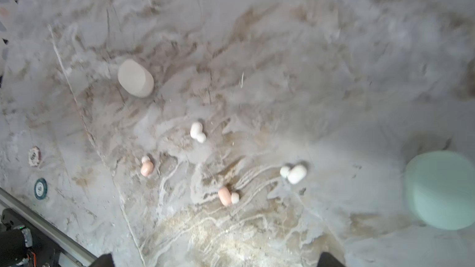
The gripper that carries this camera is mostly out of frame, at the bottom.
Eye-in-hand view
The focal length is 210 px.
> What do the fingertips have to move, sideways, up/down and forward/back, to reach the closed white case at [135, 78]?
114mm to the left, 34mm up, 255mm forward
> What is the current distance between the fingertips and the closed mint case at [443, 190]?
199mm
